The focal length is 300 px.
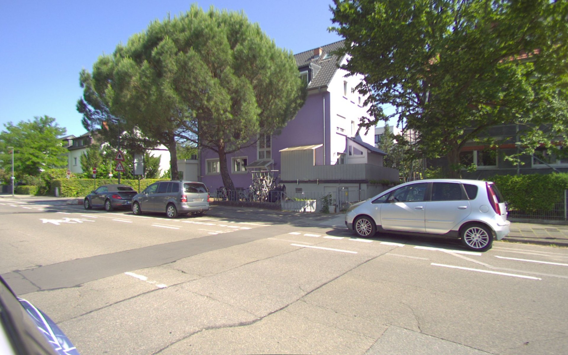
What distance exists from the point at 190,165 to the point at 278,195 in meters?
12.2

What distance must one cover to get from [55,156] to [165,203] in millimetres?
40265

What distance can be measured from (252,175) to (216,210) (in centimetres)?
505

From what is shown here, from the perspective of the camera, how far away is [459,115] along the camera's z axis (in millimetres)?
9618

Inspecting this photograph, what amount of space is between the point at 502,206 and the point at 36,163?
166 feet

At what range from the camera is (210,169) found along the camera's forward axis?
27.7 m

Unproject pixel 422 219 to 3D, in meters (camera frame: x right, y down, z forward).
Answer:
(3.37, 0.97, 6.95)

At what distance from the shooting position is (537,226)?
8842 mm

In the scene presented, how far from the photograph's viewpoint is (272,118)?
1687 cm

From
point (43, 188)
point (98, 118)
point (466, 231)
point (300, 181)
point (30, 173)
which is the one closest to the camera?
point (466, 231)

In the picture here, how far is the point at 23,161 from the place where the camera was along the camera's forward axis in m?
39.8

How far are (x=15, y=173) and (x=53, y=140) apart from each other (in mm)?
6627

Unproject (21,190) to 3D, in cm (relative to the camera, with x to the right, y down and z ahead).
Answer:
(-3511, 179, 4013)

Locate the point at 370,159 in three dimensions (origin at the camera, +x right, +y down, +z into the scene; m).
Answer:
(6.83, -1.23, 22.17)

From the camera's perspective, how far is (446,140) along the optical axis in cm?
1208

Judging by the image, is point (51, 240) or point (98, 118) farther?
point (98, 118)

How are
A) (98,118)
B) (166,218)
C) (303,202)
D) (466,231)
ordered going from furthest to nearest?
(98,118), (303,202), (166,218), (466,231)

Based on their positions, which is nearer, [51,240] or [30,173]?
[51,240]

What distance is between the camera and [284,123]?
15406 mm

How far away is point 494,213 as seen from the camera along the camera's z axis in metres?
6.17

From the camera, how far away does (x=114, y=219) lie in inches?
499

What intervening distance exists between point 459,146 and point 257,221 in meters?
8.78

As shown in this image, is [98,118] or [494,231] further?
[98,118]
